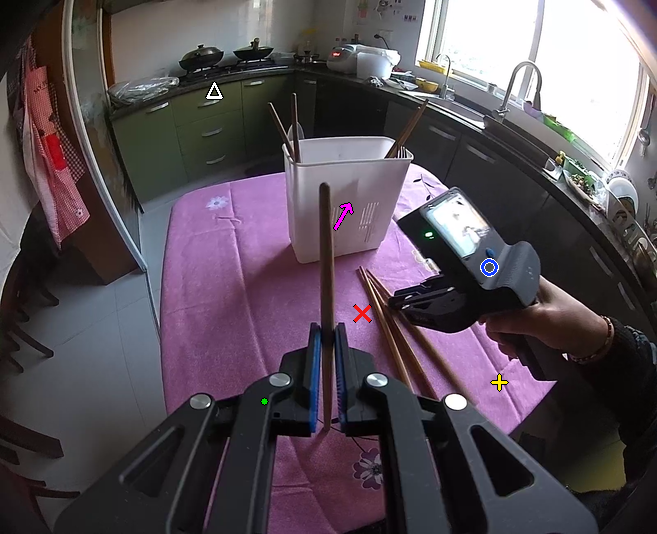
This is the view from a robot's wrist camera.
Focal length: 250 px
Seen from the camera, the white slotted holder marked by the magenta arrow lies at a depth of 0.287 m.
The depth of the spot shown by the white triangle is 1.181 m.
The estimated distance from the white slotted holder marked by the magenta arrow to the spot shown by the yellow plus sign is 0.306 m.
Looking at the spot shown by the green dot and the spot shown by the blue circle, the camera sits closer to the spot shown by the green dot.
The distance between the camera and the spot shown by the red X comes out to 0.311 m.
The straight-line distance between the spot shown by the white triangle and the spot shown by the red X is 1.642 m.
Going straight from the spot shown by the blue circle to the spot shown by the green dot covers 0.181 m.
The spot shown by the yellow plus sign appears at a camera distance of 0.253 m.
